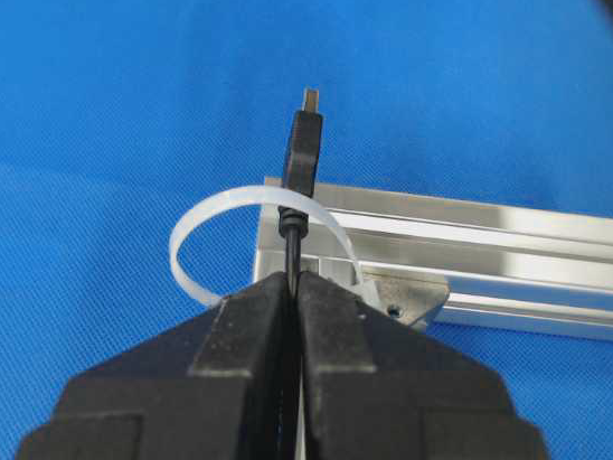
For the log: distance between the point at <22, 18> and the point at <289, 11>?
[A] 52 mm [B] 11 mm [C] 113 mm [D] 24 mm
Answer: C
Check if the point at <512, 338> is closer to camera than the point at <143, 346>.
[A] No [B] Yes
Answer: A
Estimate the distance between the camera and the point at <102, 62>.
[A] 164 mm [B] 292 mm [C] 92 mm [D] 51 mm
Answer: B
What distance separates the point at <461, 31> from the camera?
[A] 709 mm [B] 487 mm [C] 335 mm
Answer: C
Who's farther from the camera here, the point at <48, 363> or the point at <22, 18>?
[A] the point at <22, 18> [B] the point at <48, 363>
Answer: A
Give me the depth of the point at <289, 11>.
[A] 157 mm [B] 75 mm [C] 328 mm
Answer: C
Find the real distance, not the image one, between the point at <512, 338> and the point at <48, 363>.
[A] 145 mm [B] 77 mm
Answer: A
